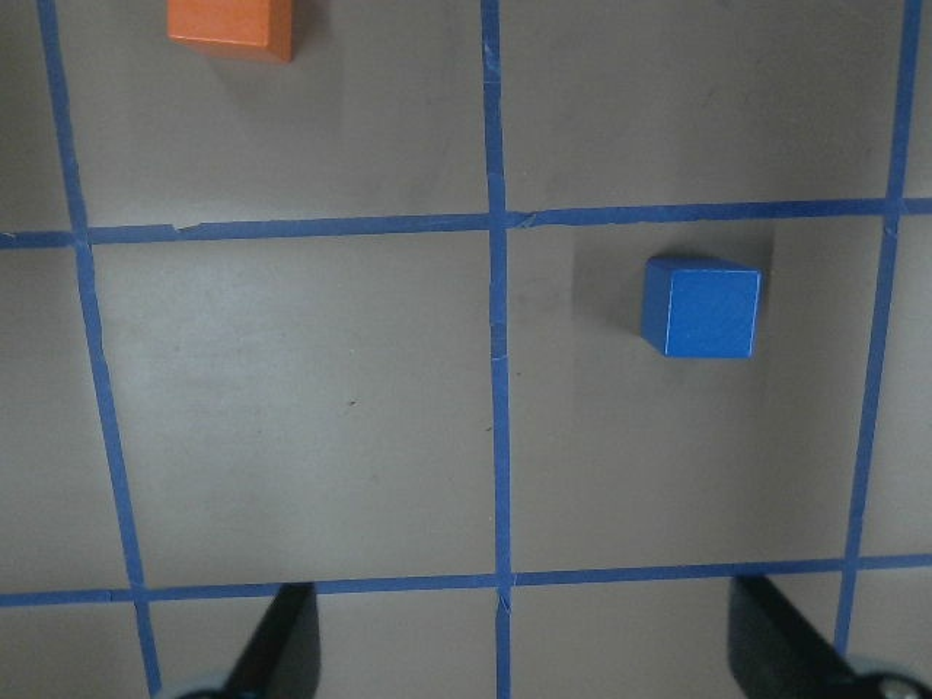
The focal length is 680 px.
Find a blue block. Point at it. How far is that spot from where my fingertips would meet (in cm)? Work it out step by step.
Where the fingertips would meet: at (518, 593), depth ≈ 16.0 cm
Blue block: at (701, 299), depth ≈ 36.3 cm
Forward = object depth - fingertip depth = 36.3 - 16.0 = 20.3 cm
Right of the fingertips ≈ 11.3 cm
Down from the fingertips ≈ -8.5 cm
Straight-line distance = √(forward² + right² + down²) = √(20.3² + 11.3² + (-8.5)²) = 24.7 cm
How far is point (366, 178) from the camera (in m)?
0.39
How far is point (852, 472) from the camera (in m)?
0.45
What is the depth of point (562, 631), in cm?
46.8
